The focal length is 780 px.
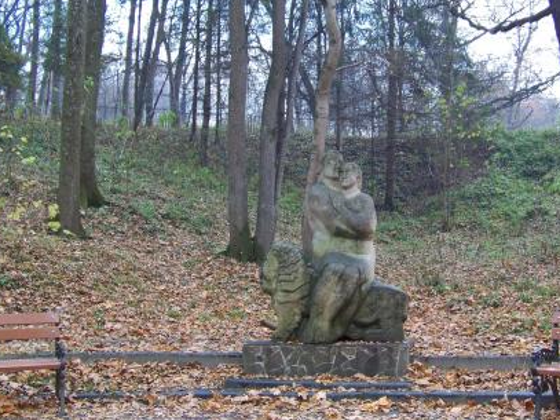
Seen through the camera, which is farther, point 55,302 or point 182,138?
point 182,138

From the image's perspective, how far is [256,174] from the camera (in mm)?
26859

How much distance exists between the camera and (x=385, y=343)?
780 centimetres

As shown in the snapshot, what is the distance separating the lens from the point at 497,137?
27.8m

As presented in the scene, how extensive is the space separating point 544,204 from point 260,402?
18.2 m

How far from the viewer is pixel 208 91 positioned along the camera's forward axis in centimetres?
2655

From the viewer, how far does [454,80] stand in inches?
839

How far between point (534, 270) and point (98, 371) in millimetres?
8682

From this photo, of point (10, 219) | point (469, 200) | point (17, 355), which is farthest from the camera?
point (469, 200)

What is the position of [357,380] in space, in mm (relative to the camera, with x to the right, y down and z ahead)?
(753, 1664, 7556)

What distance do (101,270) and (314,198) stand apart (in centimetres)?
643

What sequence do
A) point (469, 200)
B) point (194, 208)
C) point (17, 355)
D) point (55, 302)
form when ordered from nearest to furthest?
point (17, 355) < point (55, 302) < point (194, 208) < point (469, 200)

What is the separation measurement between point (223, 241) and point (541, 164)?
13.2 meters

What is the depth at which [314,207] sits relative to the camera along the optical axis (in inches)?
318

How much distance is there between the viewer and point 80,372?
841 cm

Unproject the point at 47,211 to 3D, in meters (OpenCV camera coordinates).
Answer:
(-4.57, 0.02, 15.60)

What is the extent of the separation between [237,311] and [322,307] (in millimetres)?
4847

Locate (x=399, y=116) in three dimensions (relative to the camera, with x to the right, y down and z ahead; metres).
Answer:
(4.04, -3.16, 25.94)

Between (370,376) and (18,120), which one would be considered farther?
(18,120)

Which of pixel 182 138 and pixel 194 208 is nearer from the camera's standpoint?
pixel 194 208

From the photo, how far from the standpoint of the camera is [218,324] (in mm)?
11563

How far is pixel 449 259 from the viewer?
58.2 feet

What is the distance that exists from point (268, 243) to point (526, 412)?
35.7 feet
